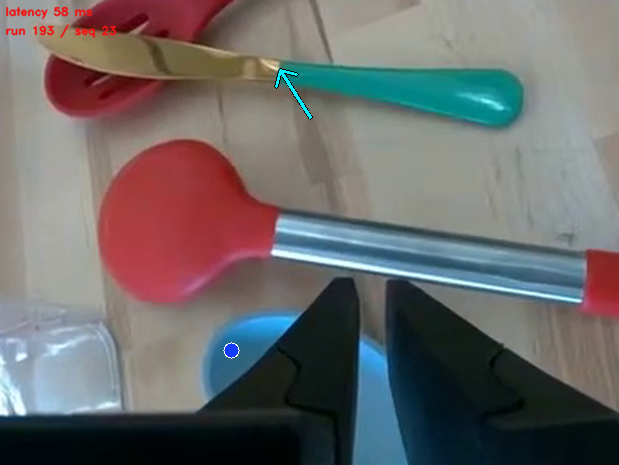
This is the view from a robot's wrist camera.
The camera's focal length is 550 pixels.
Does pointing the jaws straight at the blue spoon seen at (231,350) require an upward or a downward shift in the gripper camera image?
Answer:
Direction: down.
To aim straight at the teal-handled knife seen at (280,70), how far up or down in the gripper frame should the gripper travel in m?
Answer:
That's 0.029 m up, gripper frame.
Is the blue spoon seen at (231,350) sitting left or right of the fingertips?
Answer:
Pretty sure it's left.
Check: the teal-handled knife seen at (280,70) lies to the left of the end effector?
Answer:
Yes.
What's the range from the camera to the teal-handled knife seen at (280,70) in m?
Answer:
Approximately 0.234 m.
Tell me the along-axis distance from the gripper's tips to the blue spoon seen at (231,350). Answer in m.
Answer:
Close to 0.082 m.
